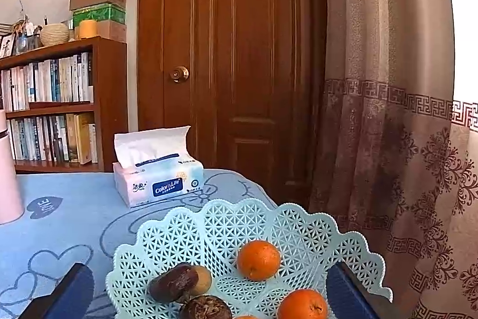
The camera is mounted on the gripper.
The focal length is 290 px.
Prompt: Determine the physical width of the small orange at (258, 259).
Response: 4.0cm.

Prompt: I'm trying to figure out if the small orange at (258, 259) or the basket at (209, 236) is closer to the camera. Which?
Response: The small orange.

